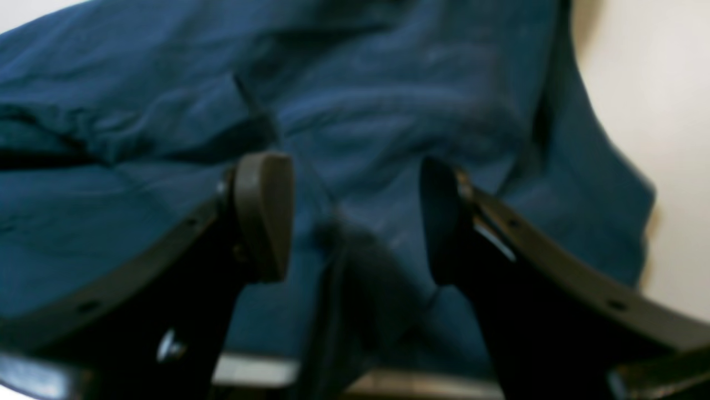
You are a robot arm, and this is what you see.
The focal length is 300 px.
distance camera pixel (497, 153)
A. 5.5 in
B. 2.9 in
A
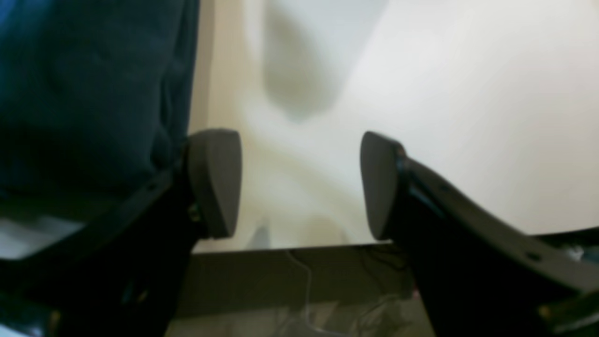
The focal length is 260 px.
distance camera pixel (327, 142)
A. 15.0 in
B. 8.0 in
B
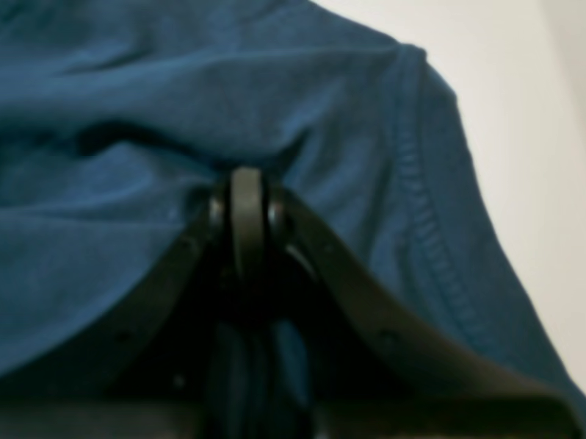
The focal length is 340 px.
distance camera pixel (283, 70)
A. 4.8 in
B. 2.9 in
A
